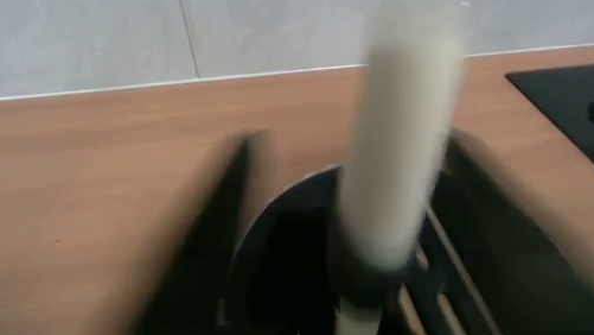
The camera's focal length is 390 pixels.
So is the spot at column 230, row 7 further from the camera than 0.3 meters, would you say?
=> yes
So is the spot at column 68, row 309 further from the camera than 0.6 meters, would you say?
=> no
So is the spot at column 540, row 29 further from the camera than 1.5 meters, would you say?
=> no
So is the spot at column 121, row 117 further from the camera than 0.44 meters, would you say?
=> yes
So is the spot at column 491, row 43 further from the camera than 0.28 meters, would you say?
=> yes
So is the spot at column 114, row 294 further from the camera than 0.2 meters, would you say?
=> yes
